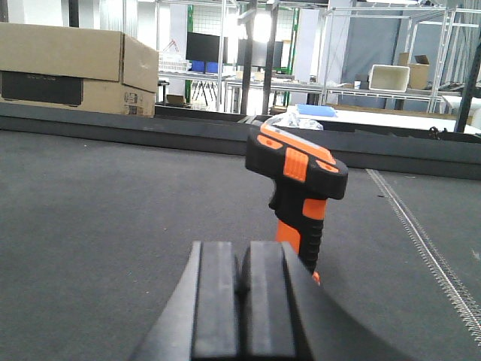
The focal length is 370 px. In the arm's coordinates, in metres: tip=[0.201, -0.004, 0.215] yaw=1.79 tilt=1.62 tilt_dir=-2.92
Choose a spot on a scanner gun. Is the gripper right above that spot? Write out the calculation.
Scanner gun: at (301, 189)
Where the gripper would land: (242, 262)
Gap right in the picture ≈ 0.062 m
Gap up in the picture ≈ 0.218 m
Picture right, in the arm's axes = (cos(yaw), sin(yaw)) = (cos(1.79), sin(1.79)) = (-0.217, 0.976)
Picture up, in the arm's axes = (-sin(yaw), cos(yaw)) = (-0.976, -0.217)
Move = gap right * picture right + gap up * picture up = 0.062 * (-0.217, 0.976) + 0.218 * (-0.976, -0.217) = (-0.226, 0.013) m
New position = tip + move = (0.201, -0.004) + (-0.226, 0.013) = (-0.025, 0.009) m
Length of the move = sqrt((-0.226)^2 + 0.013^2) = 0.226 m
Lined up (within 0.02 m)? 0.226 >= 0.02, so no
